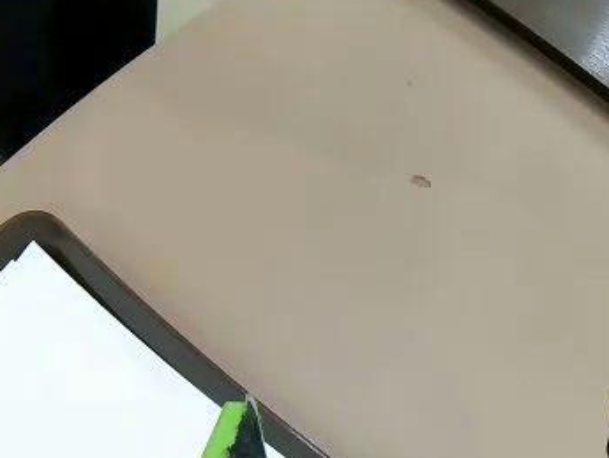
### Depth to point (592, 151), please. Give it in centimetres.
53.9

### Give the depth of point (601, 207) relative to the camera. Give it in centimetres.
51.3

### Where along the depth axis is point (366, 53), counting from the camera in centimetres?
54.5

